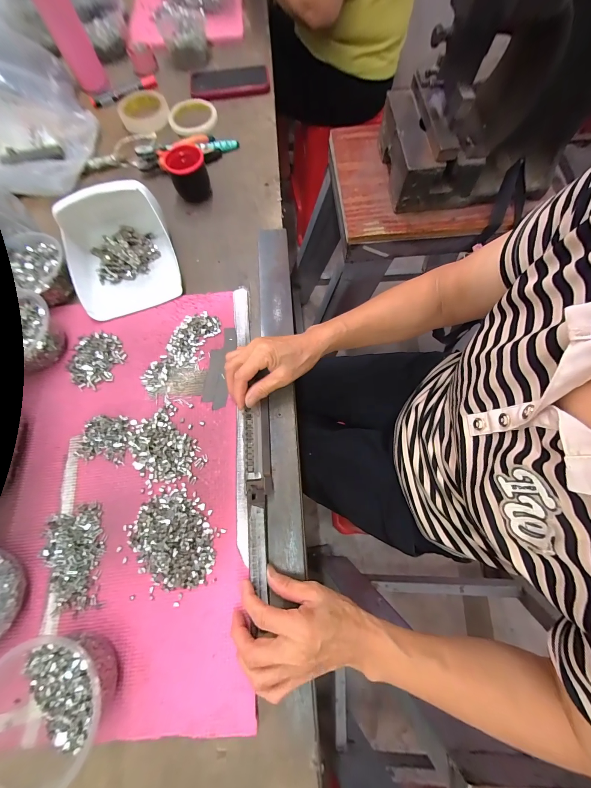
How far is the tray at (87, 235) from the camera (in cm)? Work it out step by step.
Endpoints: (97, 184), (137, 312)
True span ≈ 20.3 cm
Span in pixels = √((137 - 97)² + (312 - 184)²) = 134 px
Focal length ≈ 280 px
Distance = focal length × true span / span in pixels = 280 × 20.3 / 134 = 42.4 cm
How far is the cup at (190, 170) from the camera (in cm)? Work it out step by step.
Endpoints: (180, 145), (194, 204)
True span ≈ 10.6 cm
Span in pixels = √((194 - 180)² + (204 - 145)²) = 61 px
Distance = focal length × true span / span in pixels = 280 × 10.6 / 61 = 48.7 cm
